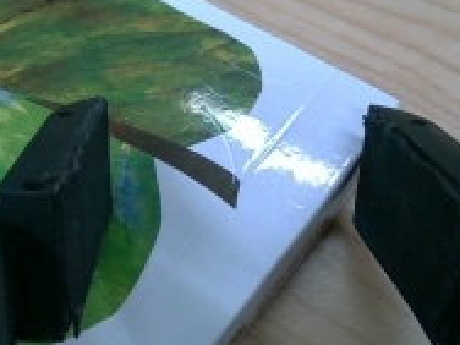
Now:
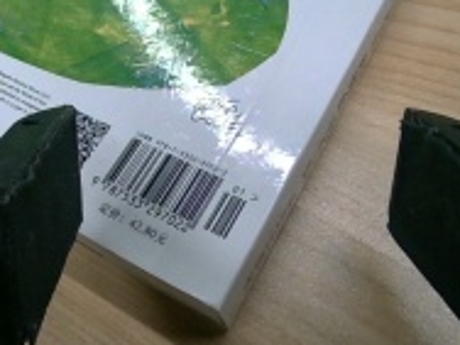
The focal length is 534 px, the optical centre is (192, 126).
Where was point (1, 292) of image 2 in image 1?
on the gripper
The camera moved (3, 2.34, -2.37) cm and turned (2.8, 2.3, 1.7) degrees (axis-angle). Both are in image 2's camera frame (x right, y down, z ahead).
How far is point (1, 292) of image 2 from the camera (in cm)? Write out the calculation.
In image 1: it moves with the camera, so can't triangulate
Estimated depth ~ 6.8 cm
